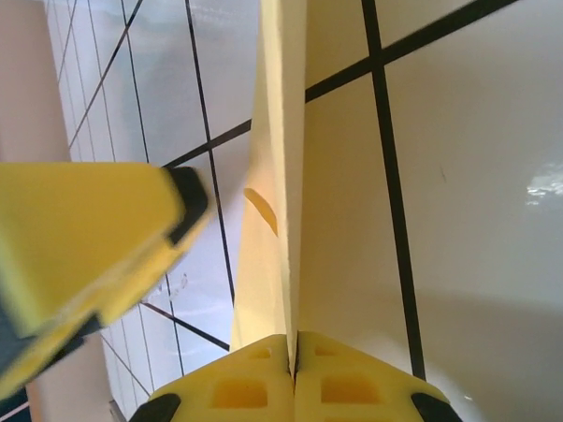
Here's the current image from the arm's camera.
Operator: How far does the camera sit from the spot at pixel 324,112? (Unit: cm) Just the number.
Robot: 10.7
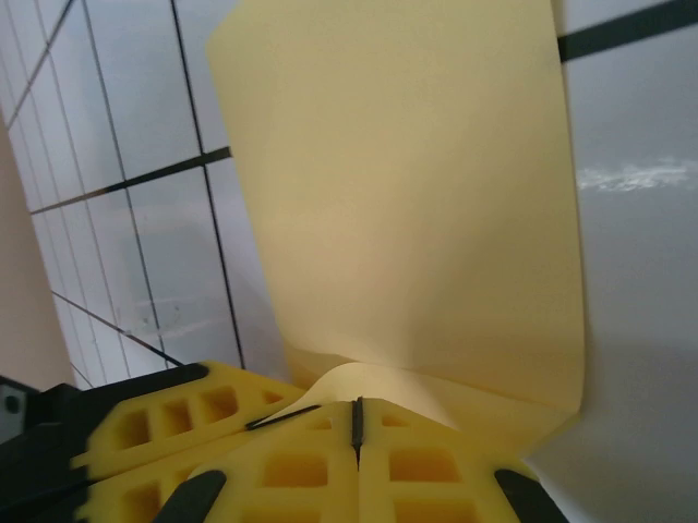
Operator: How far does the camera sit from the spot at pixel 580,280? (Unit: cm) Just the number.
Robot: 7.1
